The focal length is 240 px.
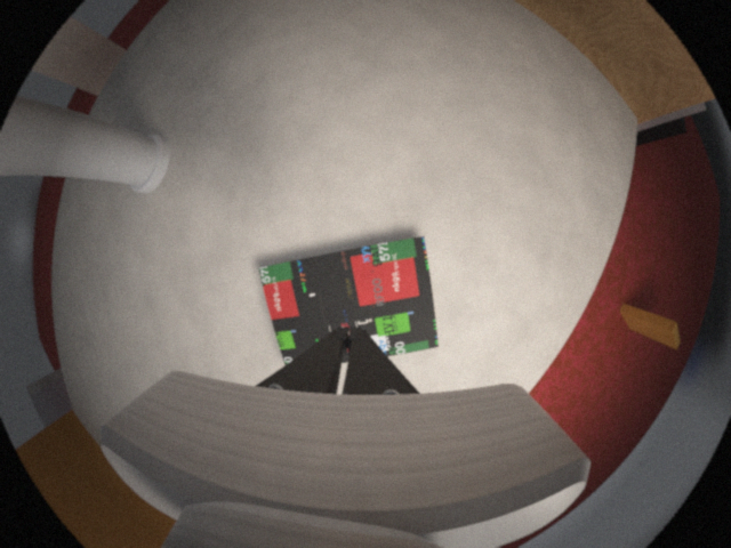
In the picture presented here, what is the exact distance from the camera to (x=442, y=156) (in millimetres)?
230

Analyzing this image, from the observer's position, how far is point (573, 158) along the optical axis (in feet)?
0.718

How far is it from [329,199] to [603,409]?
235.0 cm

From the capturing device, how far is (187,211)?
247 mm

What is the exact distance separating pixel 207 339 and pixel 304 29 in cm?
44.8

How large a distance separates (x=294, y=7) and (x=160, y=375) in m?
0.634

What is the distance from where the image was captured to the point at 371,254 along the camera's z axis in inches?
9.36

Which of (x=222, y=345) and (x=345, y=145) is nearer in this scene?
(x=345, y=145)

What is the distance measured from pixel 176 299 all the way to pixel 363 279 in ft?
0.858

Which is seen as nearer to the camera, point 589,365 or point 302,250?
point 302,250

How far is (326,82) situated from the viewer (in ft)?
0.724

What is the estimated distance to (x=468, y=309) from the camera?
25.2cm

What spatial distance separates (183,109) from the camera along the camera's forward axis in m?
0.226

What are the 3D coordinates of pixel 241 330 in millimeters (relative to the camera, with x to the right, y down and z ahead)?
(-151, 69, 265)

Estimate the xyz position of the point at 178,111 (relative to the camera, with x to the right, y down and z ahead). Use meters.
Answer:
(-0.275, -0.240, 0.226)

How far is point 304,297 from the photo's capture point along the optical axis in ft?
0.807
